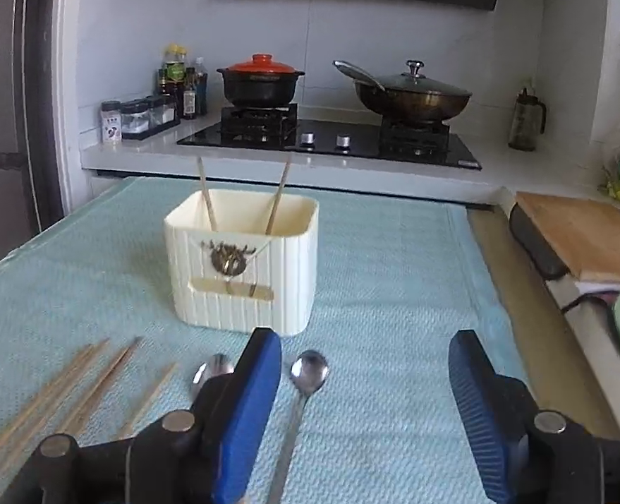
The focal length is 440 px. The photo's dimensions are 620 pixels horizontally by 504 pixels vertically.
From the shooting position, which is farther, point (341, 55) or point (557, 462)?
point (341, 55)

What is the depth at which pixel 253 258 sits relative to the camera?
437mm

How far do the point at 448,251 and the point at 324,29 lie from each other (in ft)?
3.127

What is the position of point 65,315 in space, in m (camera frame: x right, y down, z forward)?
(-0.314, 0.084, 0.487)

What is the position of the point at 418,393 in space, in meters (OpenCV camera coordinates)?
(0.103, 0.140, 0.401)

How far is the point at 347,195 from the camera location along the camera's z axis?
0.890m

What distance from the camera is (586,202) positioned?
689 millimetres

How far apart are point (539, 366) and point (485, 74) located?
1.118 m

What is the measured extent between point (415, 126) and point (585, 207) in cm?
51.6

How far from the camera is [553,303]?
54.1 centimetres

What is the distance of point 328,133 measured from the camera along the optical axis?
3.792 feet

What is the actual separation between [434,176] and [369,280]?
0.368 metres

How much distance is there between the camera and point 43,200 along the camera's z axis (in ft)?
3.243

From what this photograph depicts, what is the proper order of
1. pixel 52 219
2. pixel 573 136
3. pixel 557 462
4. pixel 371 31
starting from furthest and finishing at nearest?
pixel 371 31
pixel 52 219
pixel 573 136
pixel 557 462

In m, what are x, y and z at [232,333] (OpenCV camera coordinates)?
(-0.089, 0.093, 0.484)

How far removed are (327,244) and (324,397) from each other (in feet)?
1.092

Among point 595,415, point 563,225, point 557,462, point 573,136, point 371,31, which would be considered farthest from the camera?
point 371,31

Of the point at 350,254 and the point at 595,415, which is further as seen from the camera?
the point at 350,254

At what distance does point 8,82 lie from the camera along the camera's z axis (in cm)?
87.5

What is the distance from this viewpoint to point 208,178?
0.951m

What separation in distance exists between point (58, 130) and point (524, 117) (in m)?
1.306

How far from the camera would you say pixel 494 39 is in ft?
3.880
